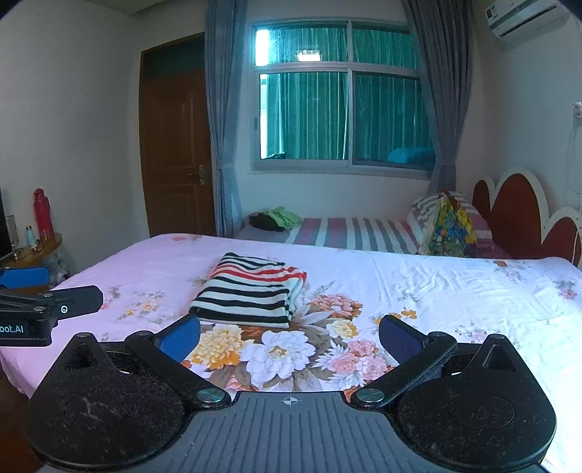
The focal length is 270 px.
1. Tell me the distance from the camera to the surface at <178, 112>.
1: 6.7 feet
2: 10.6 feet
1: 6.7 feet
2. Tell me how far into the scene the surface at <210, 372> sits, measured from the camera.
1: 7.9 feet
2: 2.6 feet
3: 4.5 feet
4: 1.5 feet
4: 1.5 feet
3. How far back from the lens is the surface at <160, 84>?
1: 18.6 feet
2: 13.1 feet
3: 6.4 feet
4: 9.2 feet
3: 6.4 feet
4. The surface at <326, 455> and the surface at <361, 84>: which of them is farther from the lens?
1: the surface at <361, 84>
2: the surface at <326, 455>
1: the surface at <361, 84>
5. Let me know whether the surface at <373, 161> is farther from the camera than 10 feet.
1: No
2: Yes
1: No
